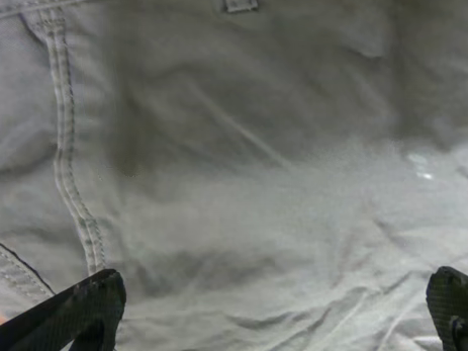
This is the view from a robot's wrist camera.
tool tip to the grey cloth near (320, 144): 0.070 meters.
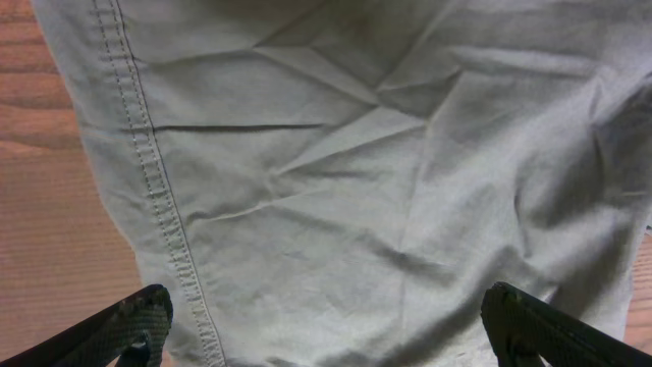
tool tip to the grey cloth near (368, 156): 0.104 meters.
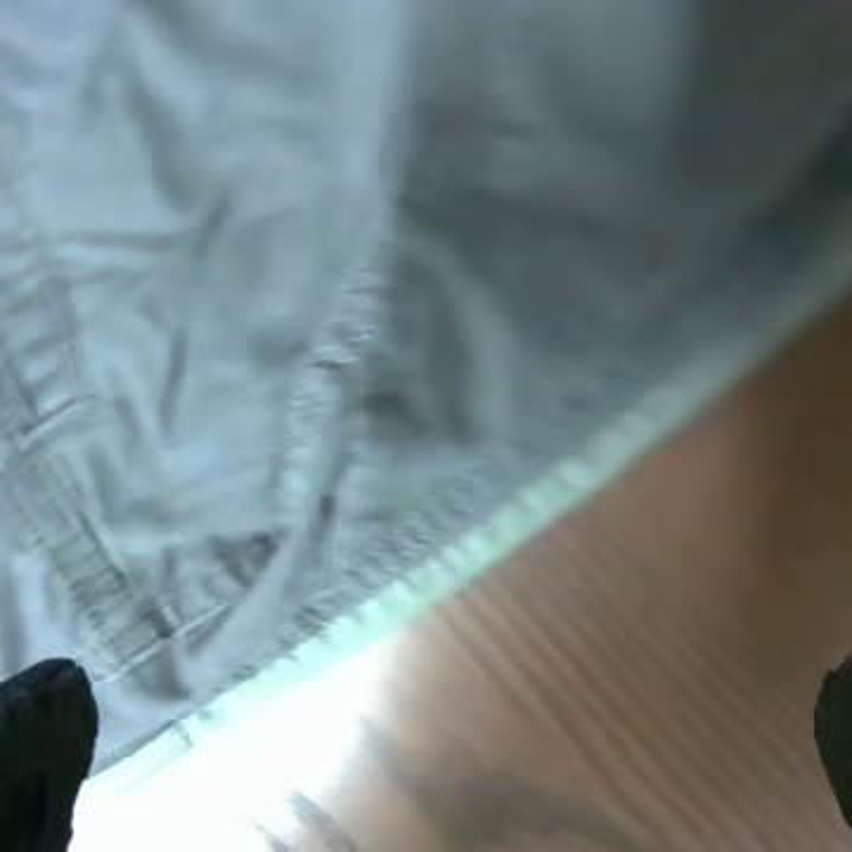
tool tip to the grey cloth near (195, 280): 0.140 meters.
